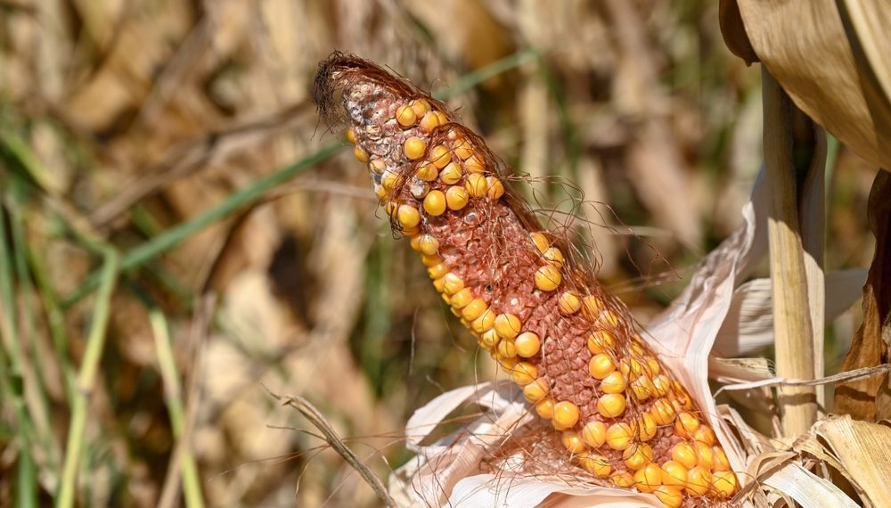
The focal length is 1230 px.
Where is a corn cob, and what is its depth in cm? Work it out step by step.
Location: (524, 292)
Edges: (328, 61), (702, 503)
Size in pixels = √((702 − 328)² + (503 − 61)²) = 579 px
Actual size ≈ 16.0 cm
Depth = focal length × actual size / size in pixels = 1230 × 16.0 / 579 = 34.0 cm
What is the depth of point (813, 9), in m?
0.299
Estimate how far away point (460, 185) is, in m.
0.331
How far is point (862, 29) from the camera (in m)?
0.290
